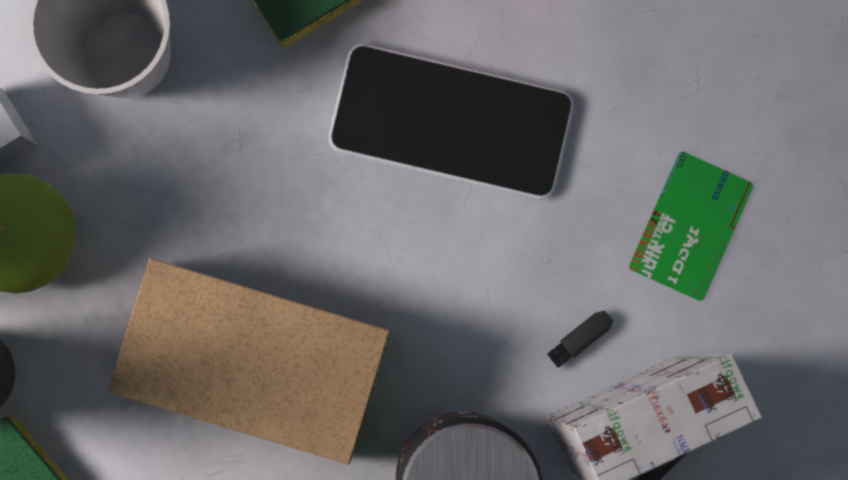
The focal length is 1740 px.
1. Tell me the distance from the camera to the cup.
114.0 cm
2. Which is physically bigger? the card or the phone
the phone
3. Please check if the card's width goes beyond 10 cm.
no
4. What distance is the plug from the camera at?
112.6 cm
